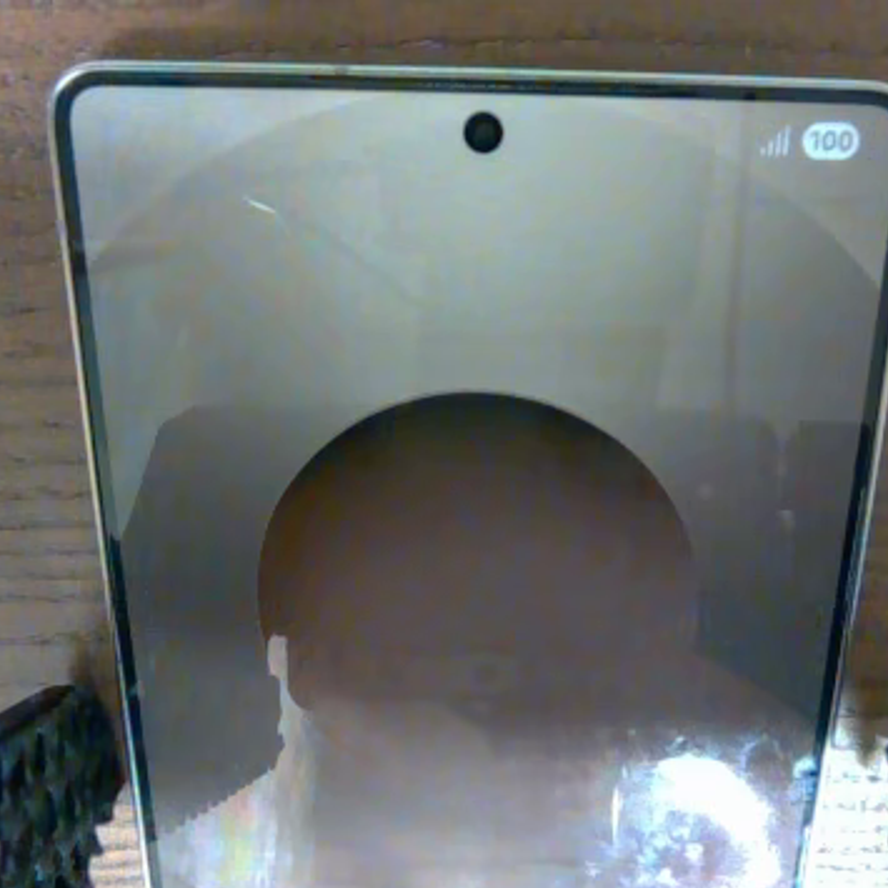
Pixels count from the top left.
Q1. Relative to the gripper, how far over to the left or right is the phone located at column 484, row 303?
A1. Left: 0.3 centimetres.

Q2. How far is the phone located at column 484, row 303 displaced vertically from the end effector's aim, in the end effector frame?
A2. Up: 5.1 centimetres.

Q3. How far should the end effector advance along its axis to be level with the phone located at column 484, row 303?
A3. Around 0.6 centimetres.

